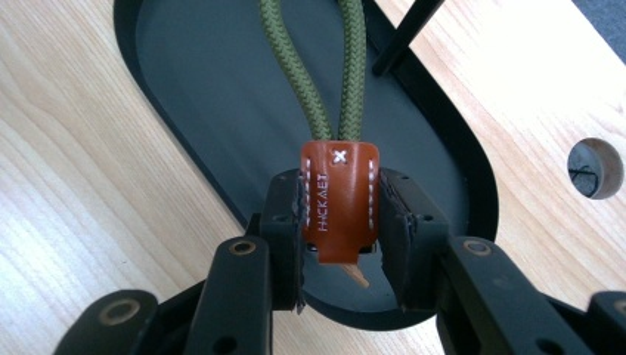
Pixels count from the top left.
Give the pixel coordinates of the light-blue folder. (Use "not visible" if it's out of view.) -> not visible
Between the surface at column 118, row 274 and the surface at column 539, row 144, which is further from where the shot was taken? -> surface at column 539, row 144
Do you have the tray in sight? -> Yes
Which is more close to camera, the surface at column 244, row 249 or the surface at column 594, row 181? -> surface at column 244, row 249
